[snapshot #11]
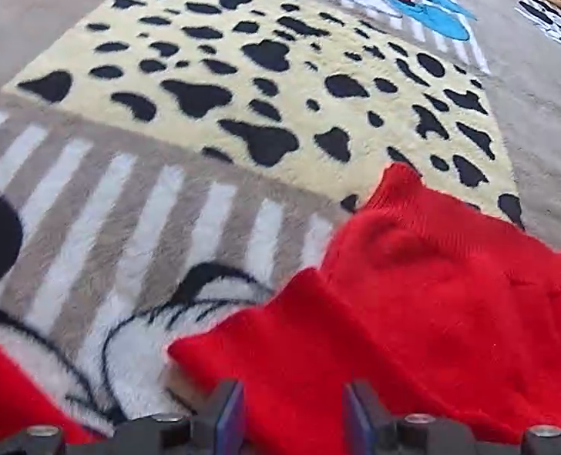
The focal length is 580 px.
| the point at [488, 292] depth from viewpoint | 26 cm |
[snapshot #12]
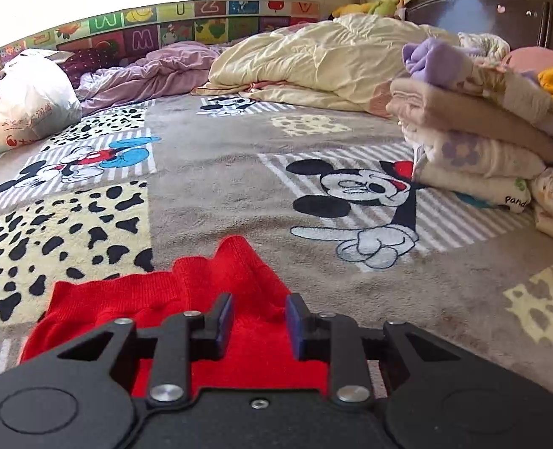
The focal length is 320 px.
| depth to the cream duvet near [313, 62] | 76 cm |
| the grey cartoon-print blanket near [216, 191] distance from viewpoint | 40 cm |
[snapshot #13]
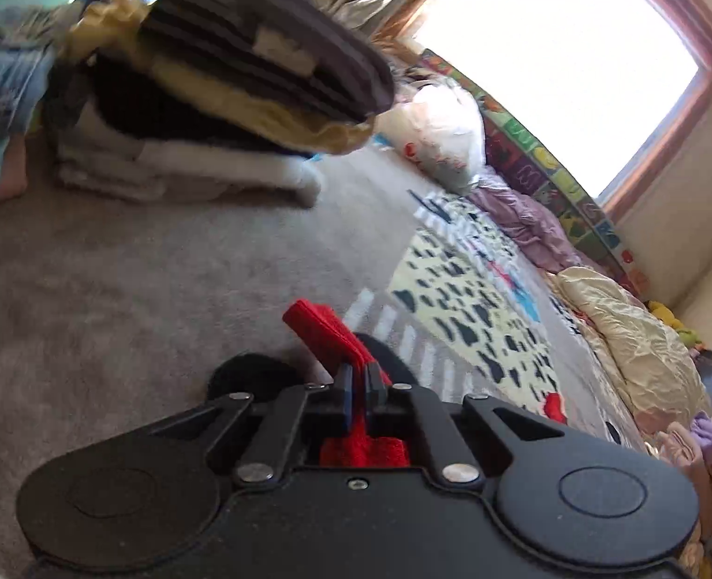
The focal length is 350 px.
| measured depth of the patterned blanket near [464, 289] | 47 cm |
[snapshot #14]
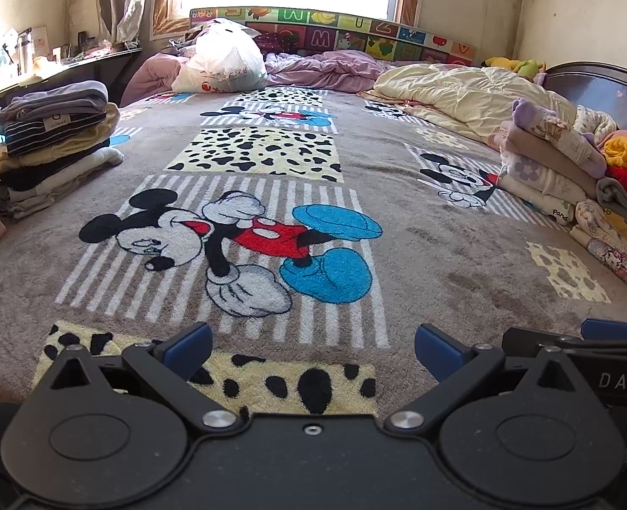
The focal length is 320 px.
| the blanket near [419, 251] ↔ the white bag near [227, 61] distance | 105 cm |
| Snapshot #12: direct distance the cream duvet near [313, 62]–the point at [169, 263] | 70 cm |
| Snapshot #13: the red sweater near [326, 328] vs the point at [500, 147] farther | The point at [500, 147] |
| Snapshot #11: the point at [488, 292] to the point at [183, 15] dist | 28 cm |
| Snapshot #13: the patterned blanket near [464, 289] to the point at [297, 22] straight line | 39 cm |
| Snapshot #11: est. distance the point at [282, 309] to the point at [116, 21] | 26 cm |
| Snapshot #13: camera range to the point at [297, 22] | 18 cm |
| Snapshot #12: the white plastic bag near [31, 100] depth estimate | 66 cm |
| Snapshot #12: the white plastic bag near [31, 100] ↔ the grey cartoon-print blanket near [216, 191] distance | 76 cm |
